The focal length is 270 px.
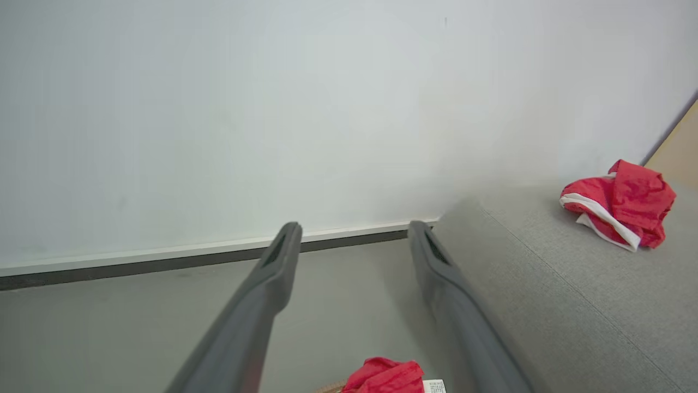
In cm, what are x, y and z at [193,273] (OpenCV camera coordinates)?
(-38.1, 16.3, 64.5)

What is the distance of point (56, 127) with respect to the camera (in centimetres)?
40.1

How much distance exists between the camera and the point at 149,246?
58.7 cm

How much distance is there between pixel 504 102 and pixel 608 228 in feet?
1.420

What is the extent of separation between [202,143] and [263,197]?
17.3 cm

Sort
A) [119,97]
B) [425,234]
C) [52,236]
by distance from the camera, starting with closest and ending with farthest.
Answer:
1. [425,234]
2. [119,97]
3. [52,236]

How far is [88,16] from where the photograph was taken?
0.343 metres

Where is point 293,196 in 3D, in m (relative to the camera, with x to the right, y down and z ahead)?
(-0.137, -0.026, 0.648)

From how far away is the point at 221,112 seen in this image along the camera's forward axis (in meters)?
0.481

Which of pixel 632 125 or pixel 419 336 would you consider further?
pixel 632 125

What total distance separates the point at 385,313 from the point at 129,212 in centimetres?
60.7

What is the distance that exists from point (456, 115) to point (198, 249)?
2.359 feet

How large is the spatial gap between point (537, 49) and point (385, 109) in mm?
424

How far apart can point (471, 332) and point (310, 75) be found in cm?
52.7

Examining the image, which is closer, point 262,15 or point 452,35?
point 262,15

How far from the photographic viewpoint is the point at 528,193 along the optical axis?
1.747 ft

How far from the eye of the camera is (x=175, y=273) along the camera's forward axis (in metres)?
0.634

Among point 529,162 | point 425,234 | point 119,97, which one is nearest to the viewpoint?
point 425,234

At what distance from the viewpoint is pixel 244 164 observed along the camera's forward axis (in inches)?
21.82

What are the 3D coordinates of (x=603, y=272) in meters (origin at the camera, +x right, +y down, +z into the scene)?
(0.373, 0.095, 0.374)

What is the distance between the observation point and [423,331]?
25.12 inches

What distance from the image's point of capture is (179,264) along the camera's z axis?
0.639 m
